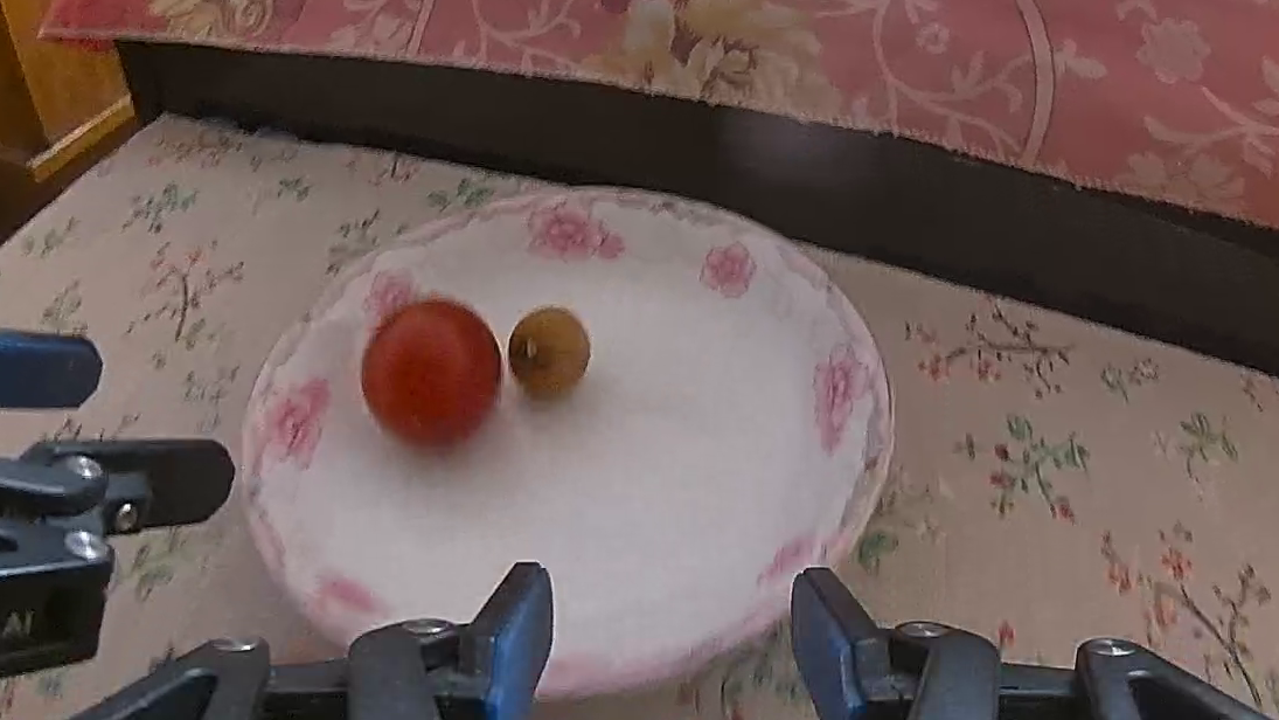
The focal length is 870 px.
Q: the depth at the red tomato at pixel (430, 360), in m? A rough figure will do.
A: 0.23 metres
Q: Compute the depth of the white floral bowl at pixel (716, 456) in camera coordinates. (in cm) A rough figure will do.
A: 25 centimetres
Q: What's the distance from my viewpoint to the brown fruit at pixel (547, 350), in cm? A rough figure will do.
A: 25 centimetres
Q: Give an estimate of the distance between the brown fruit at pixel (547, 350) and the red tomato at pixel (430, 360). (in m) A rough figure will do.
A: 0.04 metres
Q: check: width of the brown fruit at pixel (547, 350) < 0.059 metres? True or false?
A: true
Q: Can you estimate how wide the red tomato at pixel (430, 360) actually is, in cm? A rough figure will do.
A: 4 centimetres
